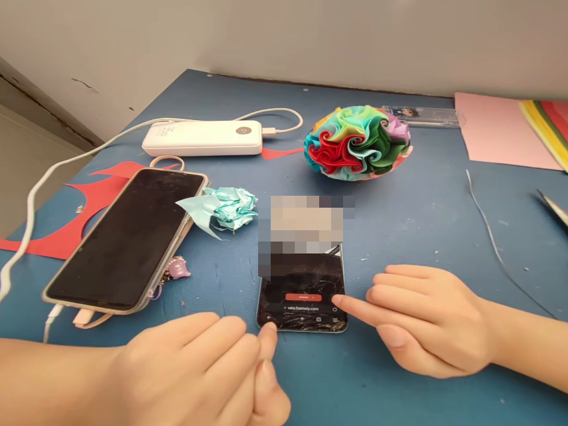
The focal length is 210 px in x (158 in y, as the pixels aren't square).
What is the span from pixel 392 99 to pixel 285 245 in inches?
16.04

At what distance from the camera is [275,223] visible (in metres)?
0.224

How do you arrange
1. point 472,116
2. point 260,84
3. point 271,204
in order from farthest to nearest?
1. point 260,84
2. point 472,116
3. point 271,204

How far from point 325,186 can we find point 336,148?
79mm

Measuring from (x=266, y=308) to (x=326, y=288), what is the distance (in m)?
0.057

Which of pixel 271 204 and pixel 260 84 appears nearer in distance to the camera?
pixel 271 204

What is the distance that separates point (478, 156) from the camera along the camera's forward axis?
0.286 metres

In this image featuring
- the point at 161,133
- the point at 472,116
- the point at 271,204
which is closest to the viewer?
the point at 271,204

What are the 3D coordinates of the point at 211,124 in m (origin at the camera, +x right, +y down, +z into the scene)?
(-0.097, -0.158, 0.281)

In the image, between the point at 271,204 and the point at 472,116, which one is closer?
the point at 271,204

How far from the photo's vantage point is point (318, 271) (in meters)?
0.196

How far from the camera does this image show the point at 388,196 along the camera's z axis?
0.250 m

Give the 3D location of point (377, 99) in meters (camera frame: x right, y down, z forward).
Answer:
(0.172, -0.276, 0.369)

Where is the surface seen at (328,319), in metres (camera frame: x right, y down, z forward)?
(0.037, 0.116, 0.176)

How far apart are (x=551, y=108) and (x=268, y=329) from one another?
610mm

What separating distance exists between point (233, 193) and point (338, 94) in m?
0.347

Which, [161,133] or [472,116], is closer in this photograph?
[161,133]

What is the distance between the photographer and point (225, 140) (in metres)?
0.272

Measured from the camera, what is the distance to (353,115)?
0.610 ft

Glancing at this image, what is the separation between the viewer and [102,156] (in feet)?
0.945

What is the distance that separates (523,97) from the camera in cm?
34.8

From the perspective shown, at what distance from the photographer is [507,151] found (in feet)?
0.955

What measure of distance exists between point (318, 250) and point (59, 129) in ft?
3.697
